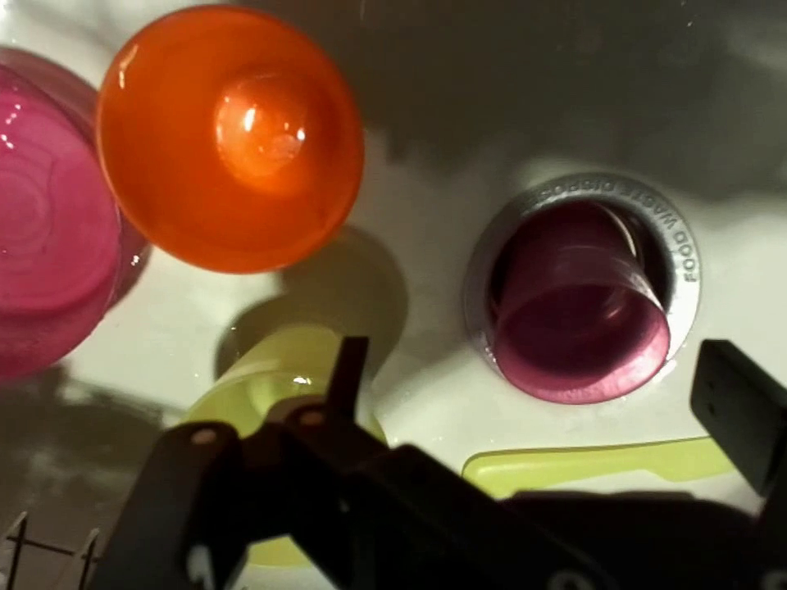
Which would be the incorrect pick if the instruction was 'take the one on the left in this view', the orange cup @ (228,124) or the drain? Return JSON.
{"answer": "the drain"}
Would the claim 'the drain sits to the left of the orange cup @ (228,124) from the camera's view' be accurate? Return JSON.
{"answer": "no"}
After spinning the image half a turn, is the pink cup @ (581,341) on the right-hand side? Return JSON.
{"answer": "no"}
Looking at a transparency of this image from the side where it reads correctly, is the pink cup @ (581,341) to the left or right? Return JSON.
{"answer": "right"}
